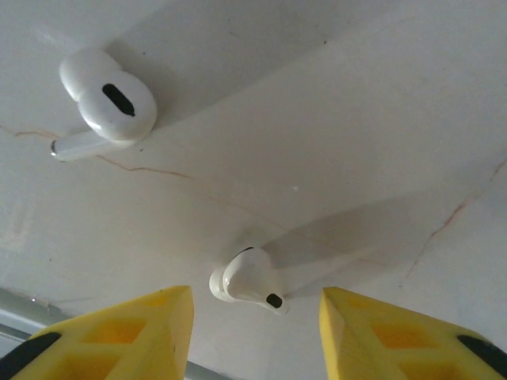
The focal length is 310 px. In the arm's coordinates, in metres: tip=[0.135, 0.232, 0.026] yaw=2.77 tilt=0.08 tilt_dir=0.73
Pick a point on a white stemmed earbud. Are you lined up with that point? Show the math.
White stemmed earbud: pixel (116, 106)
Going straight down, the gripper lands at: (256, 301)
Gap right in the image ≈ -0.030 m
Gap up in the image ≈ 0.059 m
Image right, in the arm's axes = (cos(yaw), sin(yaw)) = (cos(2.77), sin(2.77)) = (-0.932, 0.363)
Image up, in the arm's axes = (-sin(yaw), cos(yaw)) = (-0.363, -0.932)
Move = gap right × image right + gap up × image up = -0.030 × (-0.932, 0.363) + 0.059 × (-0.363, -0.932) = (0.007, -0.066) m
New position = tip + move = (0.135, 0.232) + (0.007, -0.066) = (0.142, 0.166) m
Distance to move = √(0.007² + (-0.066)²) = 0.066 m
Lined up (within 0.02 m)? 0.066 ≥ 0.02, so no
